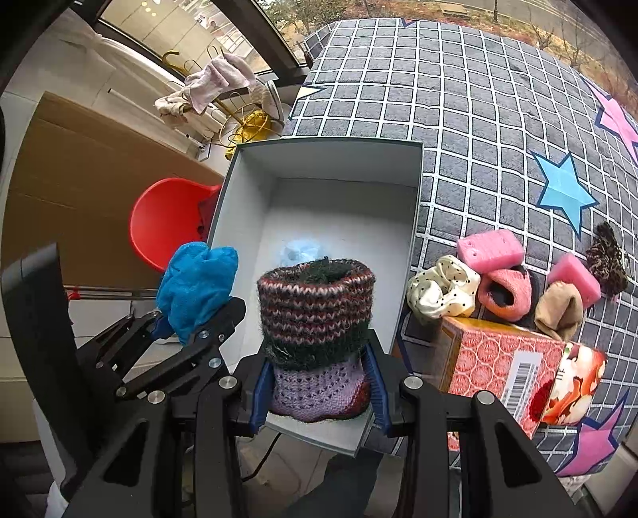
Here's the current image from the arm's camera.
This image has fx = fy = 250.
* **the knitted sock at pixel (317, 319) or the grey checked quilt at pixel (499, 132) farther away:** The grey checked quilt.
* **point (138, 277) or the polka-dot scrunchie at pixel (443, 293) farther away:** Point (138, 277).
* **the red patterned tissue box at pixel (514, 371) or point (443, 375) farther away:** Point (443, 375).
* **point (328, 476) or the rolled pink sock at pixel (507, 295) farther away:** Point (328, 476).
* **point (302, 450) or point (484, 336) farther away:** Point (302, 450).
